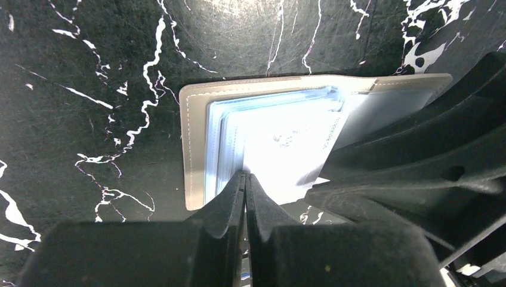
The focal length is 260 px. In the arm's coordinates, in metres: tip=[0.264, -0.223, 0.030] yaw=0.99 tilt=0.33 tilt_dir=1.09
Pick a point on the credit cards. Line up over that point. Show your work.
Credit cards: pixel (286, 143)
Spot straight below the gripper: (236, 157)
Gap right in the picture: about 0.023 m
Gap up in the picture: about 0.023 m
Picture right, in the arm's axes = (cos(yaw), sin(yaw)) = (cos(0.99), sin(0.99)) = (0.549, 0.836)
Picture up, in the arm's axes = (-sin(yaw), cos(yaw)) = (-0.836, 0.549)
Move = gap right * picture right + gap up * picture up = 0.023 * (0.549, 0.836) + 0.023 * (-0.836, 0.549) = (-0.007, 0.032) m
Target = tip + move = (0.264, -0.223) + (-0.007, 0.032) = (0.257, -0.191) m
Distance to move = sqrt((-0.007)^2 + 0.032^2) = 0.033 m
Lined up before the move (within 0.02 m)? 0.033 >= 0.02, so no
